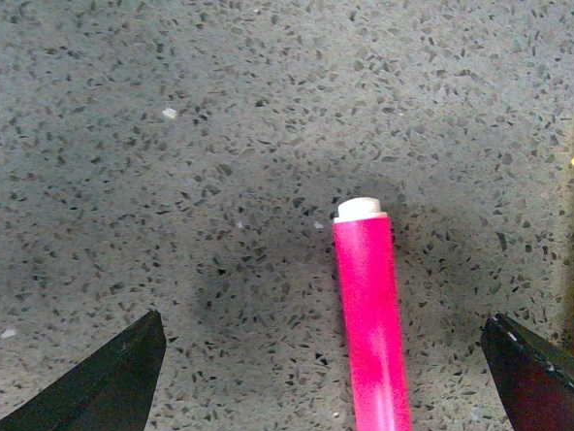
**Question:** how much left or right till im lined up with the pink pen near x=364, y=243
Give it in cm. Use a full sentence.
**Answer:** To be in line with the pink pen, the fingertips should slide 1.2 centimetres right.

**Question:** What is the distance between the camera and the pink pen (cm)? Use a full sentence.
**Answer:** The z-distance from the camera to the pink pen is 9.8 centimetres.

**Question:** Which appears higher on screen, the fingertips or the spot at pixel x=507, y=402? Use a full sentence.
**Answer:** In the image, the fingertips appear higher than the spot at pixel x=507, y=402.

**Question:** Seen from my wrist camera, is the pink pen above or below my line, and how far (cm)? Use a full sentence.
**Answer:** The gripper's vertical error to the pink pen, expressed in its own frame, is 2.0 centimetres up.

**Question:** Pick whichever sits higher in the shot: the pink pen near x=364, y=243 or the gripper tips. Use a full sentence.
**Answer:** In the shot, the pink pen near x=364, y=243 appears higher than the gripper tips.

